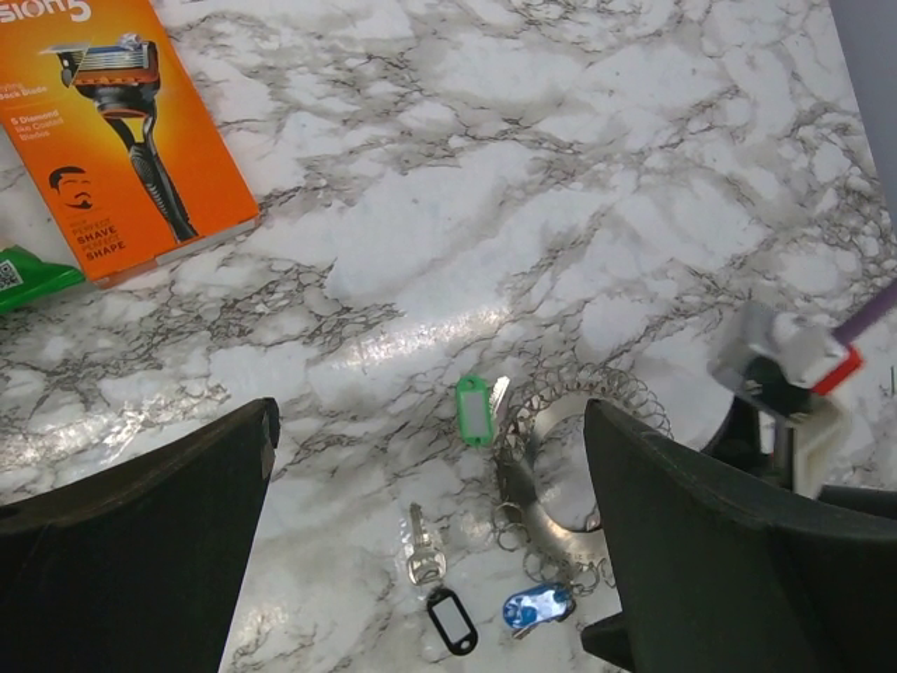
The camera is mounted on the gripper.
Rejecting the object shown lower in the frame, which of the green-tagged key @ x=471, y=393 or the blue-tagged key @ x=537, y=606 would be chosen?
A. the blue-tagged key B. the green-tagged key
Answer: B
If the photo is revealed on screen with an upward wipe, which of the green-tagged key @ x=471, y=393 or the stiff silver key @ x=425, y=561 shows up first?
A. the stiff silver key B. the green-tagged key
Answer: A
